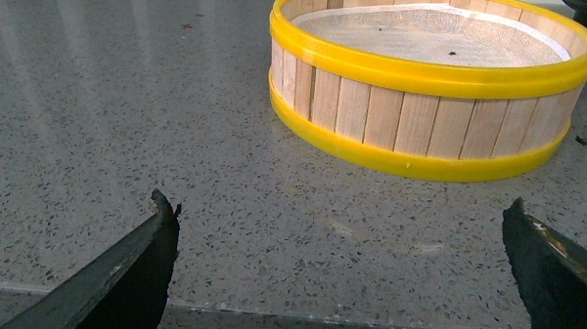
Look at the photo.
[request] am I lined up on the steamer basket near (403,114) to within 2.4 cm
[reply] No
